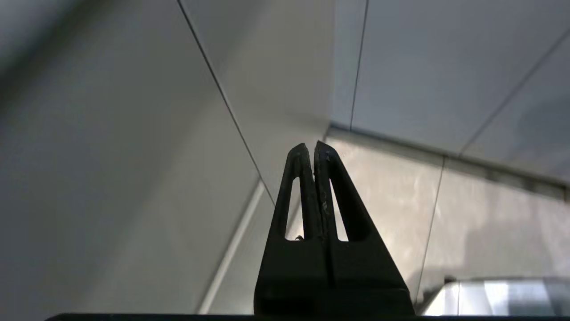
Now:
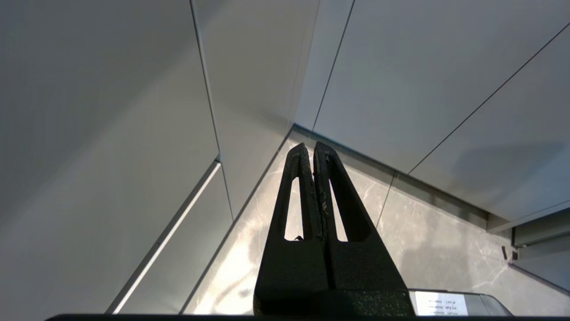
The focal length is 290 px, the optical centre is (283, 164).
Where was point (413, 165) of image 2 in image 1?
[463, 144]
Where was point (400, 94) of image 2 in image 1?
[436, 75]
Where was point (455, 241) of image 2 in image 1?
[527, 219]
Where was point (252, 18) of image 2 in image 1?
[268, 45]
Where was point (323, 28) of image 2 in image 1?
[342, 26]
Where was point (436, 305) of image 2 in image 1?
[510, 294]
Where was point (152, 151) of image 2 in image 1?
[198, 191]
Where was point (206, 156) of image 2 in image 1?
[248, 179]
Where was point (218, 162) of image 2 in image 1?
[260, 180]
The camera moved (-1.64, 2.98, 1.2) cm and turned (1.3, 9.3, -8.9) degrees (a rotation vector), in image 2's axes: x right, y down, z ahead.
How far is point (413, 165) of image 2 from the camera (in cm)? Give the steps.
Same point in image 1: (463, 144)
Lens distortion: small
Corrected for the turn = (463, 144) rotated by (-1.3, -9.3, 8.9) degrees = (404, 174)
Parallax in x = 404 - 413 = -9 px, too small to triangulate
Estimated depth ≈ 83.4 cm
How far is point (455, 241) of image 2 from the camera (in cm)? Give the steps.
Same point in image 1: (527, 219)
Lens distortion: small
Corrected for the turn = (527, 219) rotated by (-1.3, -9.3, 8.9) degrees = (447, 249)
Parallax in x = 447 - 455 = -8 px, too small to triangulate
Estimated depth ≈ 89.8 cm
